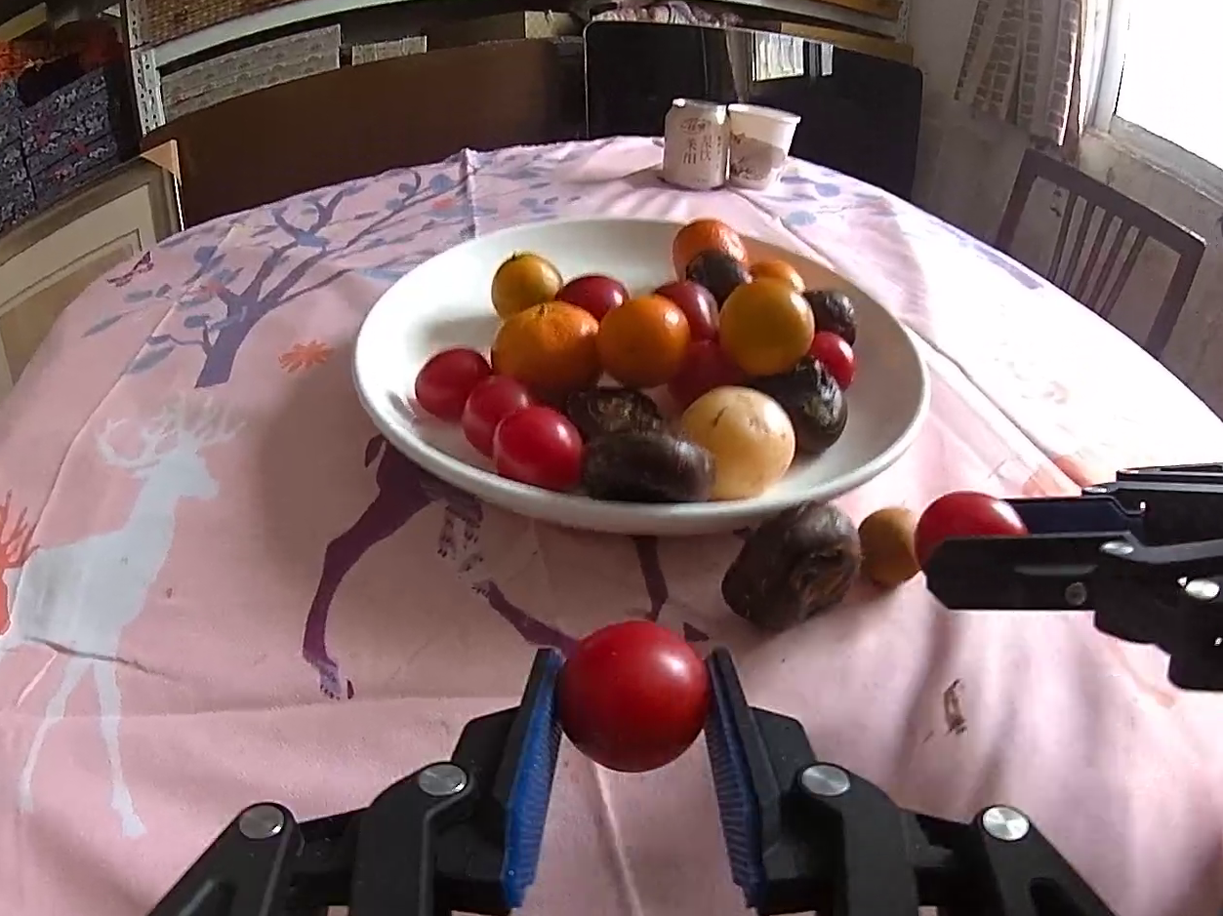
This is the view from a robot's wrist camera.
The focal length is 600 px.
Q: In standard image coordinates, is the x value of the small yellow-brown fruit at pixel column 889, row 545 less than half the image width?
A: No.
Q: Suppose a sound pulse were emitted from the camera. Which would it hit sooner, the paper cup or the red tomato at pixel column 635, row 696?
A: The red tomato.
Q: If this photo were mirrored by mistake, on which side of the red tomato at pixel column 635, row 696 would the small yellow-brown fruit at pixel column 889, row 545 appear, left or right?
A: Left.
